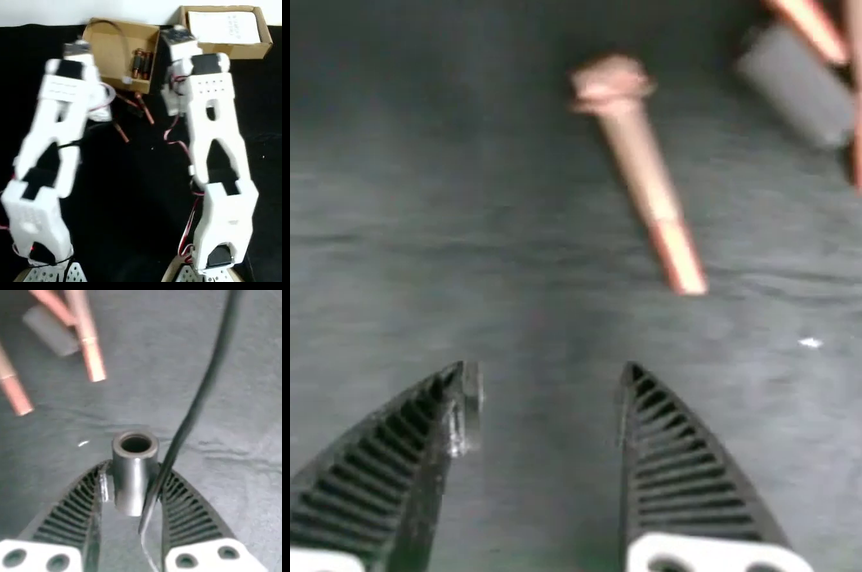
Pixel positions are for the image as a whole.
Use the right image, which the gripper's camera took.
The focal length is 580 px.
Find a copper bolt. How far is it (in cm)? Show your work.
Pixel: (641, 180)
Edges: (595, 62), (696, 252)
Span in pixels = sqrt((696 - 595)^2 + (252 - 62)^2) = 215 px
Physical span ≈ 6.6 cm
Distance = focal length * physical span / span in pixels = 580 * 6.6 / 215 = 17.8 cm
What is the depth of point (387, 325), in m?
0.20
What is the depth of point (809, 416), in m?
0.21
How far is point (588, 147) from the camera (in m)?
0.17
